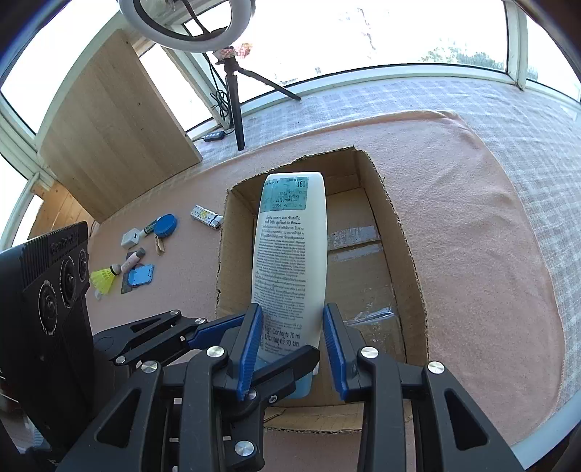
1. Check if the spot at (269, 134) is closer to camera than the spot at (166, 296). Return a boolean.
False
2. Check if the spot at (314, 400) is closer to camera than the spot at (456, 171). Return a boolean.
True
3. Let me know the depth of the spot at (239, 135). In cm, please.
Around 40.1 cm.
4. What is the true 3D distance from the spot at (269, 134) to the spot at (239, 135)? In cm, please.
Around 6.1 cm.
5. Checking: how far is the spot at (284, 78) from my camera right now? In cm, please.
Around 43.8 cm.
